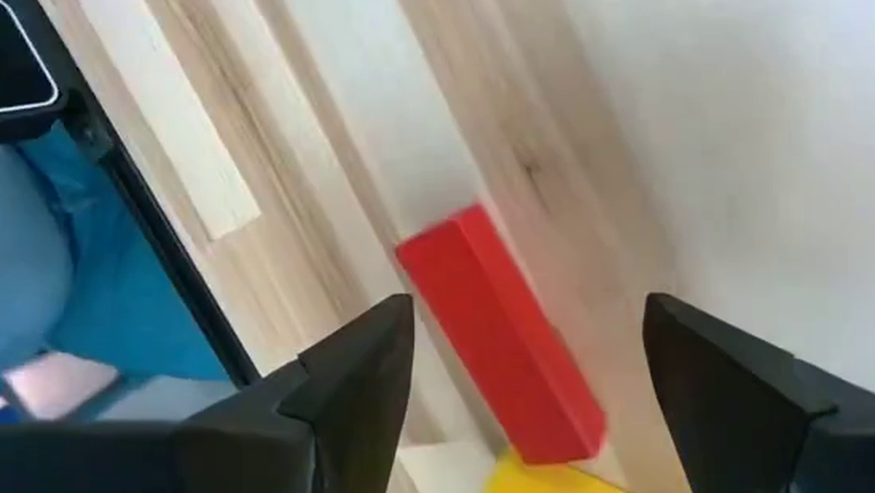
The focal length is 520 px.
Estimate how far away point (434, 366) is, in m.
0.168
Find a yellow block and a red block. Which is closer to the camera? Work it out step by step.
Yellow block: at (529, 489), depth ≈ 15.0 cm
Red block: at (456, 257), depth ≈ 12.8 cm
Compare the depths: 12.8 < 15.0
Answer: red block
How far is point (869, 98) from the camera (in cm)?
9.1
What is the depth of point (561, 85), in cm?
11.5
